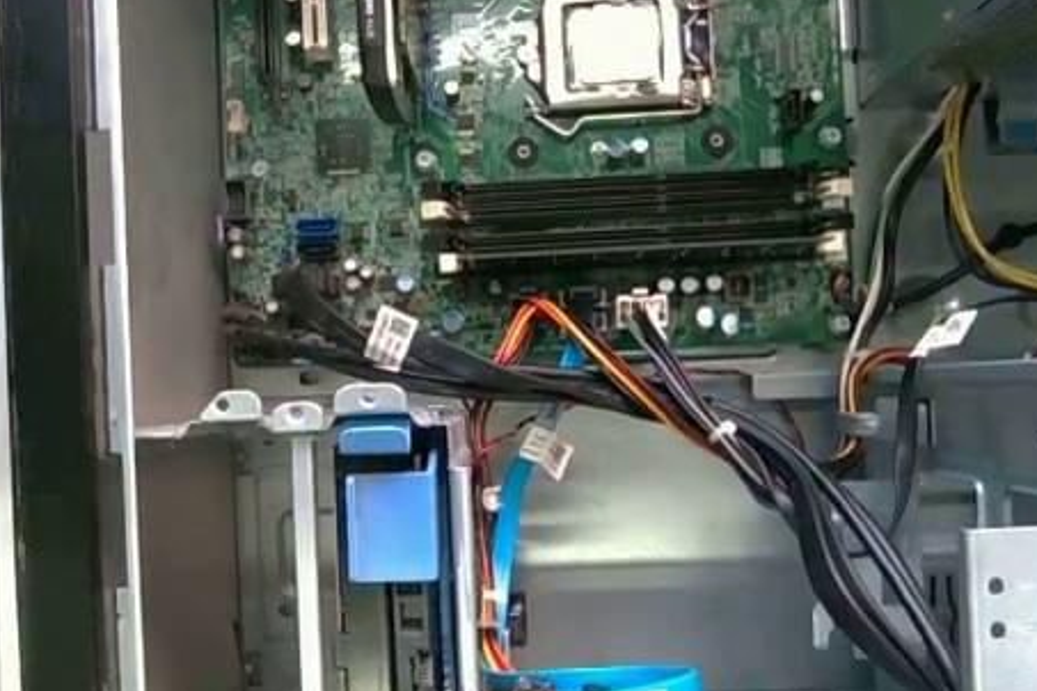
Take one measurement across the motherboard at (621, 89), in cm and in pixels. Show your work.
Actual span: about 24.3 cm
Edges: (225, 89), (843, 89)
Apparent span = 843 - 225 = 618 px
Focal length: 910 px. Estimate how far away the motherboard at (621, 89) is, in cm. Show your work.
Distance = focal length * actual span / apparent span = 910 * 24.3 / 618 = 35.8 cm
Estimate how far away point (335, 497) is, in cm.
22.9
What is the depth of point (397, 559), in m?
0.22
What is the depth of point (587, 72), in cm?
35.0
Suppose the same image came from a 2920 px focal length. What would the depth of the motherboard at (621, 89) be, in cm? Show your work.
Distance = focal length * actual span / apparent span = 2920 * 24.3 / 618 = 114.8 cm
